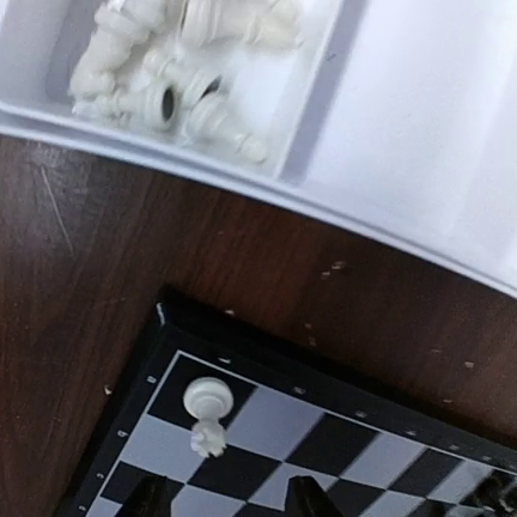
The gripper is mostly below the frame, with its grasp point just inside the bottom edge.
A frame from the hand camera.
Forward gap along the gripper's axis between gripper tips and the white tray at (439,134)? Roughly is fine. Write numbers in words.
Answer:
Seven centimetres
To aim at the white tray at (439,134), must I shift up or down in what my camera sees?
Answer:
Up
How much more must the gripper move forward for its fingers to be level with the board at (400,469)? Roughly is fine. Write numbers in words.
Answer:
Six centimetres
Tell me whether the jaws would still fall short of the white pawn at (193,83) once pushed 7.6 centimetres along their axis.
Answer:
No
quick check: the board at (400,469) left or right of the tool tip
Answer:
Right
how far is the white tray at (439,134) off the gripper centerline, left or right? Roughly is fine. Write numbers in words.
Answer:
Eight centimetres right
